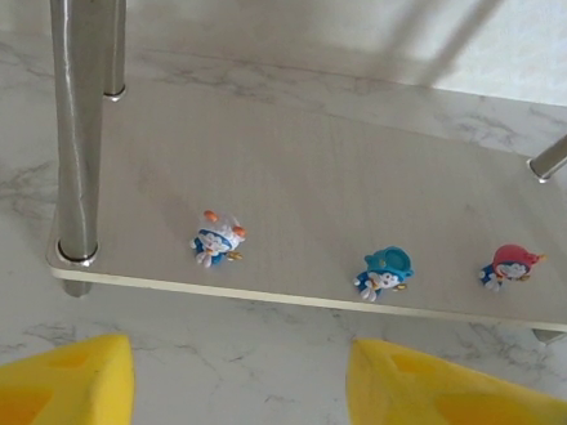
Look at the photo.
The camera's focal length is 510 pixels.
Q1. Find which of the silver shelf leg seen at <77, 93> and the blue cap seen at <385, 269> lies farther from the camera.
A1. The blue cap.

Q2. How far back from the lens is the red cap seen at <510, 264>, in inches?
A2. 17.0 in.

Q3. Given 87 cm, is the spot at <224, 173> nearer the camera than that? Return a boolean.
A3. True

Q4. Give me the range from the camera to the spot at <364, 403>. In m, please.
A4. 0.086 m.

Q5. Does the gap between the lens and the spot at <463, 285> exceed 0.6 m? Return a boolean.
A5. False

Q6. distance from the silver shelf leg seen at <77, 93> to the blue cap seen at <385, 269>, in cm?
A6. 25.2 cm.

